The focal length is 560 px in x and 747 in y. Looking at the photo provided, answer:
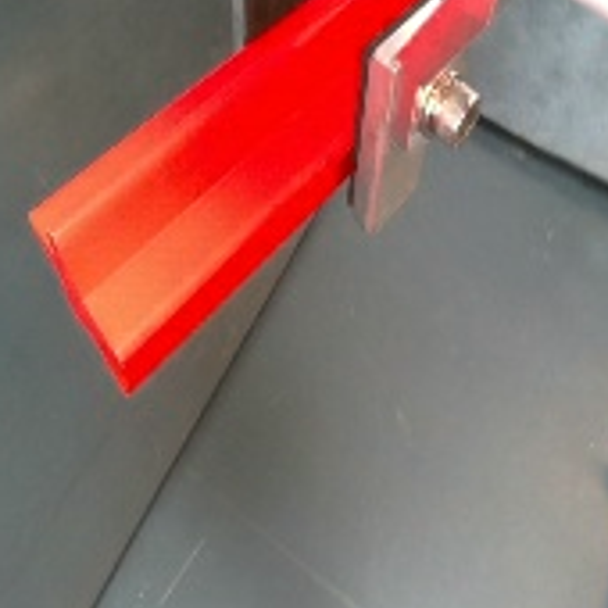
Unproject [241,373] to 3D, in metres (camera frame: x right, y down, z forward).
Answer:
(-0.034, 0.028, 0.309)

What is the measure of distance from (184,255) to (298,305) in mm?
217

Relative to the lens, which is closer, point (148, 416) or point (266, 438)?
point (148, 416)

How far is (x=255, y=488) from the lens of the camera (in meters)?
0.287

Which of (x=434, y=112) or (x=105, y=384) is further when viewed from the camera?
(x=105, y=384)

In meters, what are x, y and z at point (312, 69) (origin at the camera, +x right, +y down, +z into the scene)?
(0.002, -0.041, 0.129)

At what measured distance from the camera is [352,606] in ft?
0.879

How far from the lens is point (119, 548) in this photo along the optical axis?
264 millimetres

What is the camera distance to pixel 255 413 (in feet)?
0.987

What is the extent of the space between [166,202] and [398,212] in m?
0.260

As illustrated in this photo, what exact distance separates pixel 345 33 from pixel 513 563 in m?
0.223

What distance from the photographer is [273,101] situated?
0.405 ft

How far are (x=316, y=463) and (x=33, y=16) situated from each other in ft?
0.676

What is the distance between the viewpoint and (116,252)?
0.356 ft

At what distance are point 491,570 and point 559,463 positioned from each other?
0.192 feet

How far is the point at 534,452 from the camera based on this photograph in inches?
11.82

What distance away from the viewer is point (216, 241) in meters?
0.113

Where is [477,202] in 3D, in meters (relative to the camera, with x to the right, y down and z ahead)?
(0.112, -0.050, 0.362)

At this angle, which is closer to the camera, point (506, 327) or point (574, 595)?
point (574, 595)

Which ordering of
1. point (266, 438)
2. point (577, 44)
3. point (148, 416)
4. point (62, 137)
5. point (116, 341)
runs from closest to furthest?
point (116, 341) < point (62, 137) < point (148, 416) < point (266, 438) < point (577, 44)

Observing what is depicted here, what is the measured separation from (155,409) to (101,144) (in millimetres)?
98

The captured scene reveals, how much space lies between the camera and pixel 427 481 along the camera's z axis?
0.958 feet

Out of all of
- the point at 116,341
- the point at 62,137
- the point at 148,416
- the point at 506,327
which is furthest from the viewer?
the point at 506,327
